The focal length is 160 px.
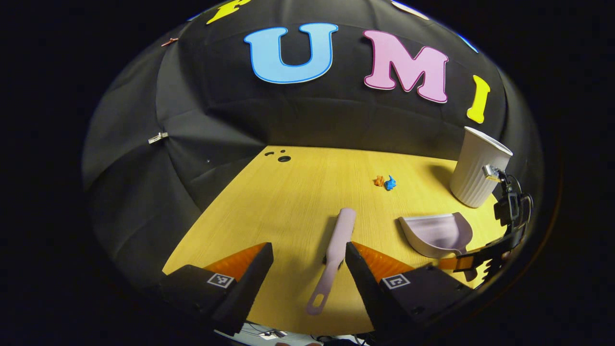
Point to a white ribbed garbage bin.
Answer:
[477, 166]

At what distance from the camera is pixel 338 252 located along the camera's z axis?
0.709 feet

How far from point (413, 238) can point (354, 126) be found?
49.6 centimetres

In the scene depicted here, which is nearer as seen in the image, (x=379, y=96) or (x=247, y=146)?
(x=379, y=96)

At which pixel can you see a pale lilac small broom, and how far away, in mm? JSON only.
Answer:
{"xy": [332, 254], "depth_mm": 214}

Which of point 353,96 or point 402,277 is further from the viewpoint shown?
point 353,96

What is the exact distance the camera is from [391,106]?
0.467 metres

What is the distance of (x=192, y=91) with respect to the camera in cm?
45.1

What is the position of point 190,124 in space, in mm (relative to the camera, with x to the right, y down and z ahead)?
(-520, -259, 506)

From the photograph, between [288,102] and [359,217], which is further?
[288,102]

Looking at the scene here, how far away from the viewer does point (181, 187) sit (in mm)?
499

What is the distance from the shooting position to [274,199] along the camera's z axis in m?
0.412

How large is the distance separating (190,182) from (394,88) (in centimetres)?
94.0

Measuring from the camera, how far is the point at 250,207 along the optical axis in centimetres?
38.2

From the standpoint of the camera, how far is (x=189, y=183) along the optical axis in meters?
0.535

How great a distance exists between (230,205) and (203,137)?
0.422m

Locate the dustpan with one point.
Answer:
(438, 234)

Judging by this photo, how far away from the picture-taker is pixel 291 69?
16.44 inches

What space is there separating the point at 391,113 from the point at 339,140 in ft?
0.854

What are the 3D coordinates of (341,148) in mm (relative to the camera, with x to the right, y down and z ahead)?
(153, -141, 670)

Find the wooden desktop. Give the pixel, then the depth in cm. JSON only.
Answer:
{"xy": [288, 202], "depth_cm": 40.3}
